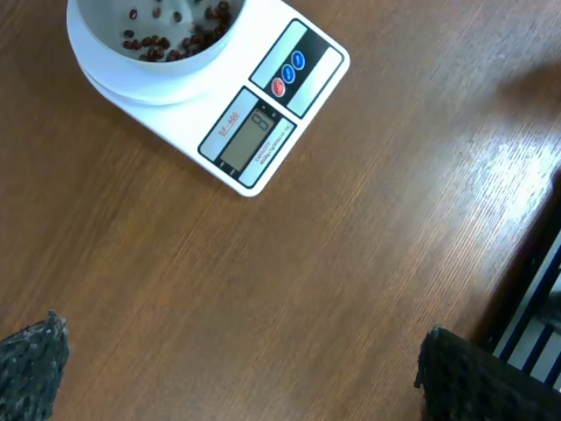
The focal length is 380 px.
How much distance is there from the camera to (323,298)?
1.069ft

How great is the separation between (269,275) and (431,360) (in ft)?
0.755

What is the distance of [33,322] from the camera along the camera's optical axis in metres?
0.302

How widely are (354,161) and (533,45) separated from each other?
0.654ft

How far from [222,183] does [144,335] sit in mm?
144

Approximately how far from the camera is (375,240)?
13.16 inches

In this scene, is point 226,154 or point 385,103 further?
point 385,103

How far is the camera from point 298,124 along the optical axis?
32.1cm

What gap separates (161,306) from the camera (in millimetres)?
313

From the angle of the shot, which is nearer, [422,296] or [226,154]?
[226,154]

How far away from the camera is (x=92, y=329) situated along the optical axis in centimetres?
30.6

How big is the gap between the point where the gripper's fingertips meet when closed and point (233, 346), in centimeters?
23.7

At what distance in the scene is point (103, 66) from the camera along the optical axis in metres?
0.287

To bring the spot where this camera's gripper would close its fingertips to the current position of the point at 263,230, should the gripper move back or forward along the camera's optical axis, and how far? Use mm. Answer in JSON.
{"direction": "forward", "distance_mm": 231}

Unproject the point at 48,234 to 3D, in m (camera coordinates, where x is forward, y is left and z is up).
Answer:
(0.309, 0.199, -0.021)

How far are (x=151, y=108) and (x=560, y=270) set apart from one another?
358 mm

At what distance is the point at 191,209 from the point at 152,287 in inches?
2.87

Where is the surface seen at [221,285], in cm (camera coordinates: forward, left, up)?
(31.9, 5.1, -6.4)

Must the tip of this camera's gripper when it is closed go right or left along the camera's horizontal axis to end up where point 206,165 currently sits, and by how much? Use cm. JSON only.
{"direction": "left", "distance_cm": 5.2}

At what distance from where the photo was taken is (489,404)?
0.077 m

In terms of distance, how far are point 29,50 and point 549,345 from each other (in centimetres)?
50.8

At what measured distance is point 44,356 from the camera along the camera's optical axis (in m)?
0.081

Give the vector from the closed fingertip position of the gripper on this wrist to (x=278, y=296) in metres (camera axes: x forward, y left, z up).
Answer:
(0.228, -0.006, -0.039)

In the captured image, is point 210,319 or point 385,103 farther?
point 385,103

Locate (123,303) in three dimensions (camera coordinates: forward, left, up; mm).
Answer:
(310, 133, -78)
